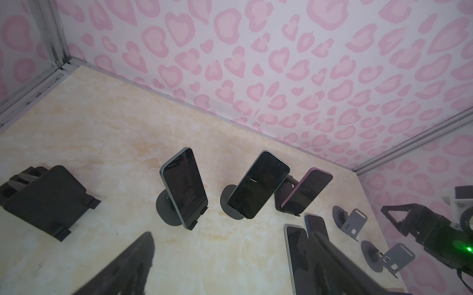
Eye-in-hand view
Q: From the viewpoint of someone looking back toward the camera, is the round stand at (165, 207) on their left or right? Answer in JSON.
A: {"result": "right"}
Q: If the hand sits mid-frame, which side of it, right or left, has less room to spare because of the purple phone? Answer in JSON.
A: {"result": "right"}
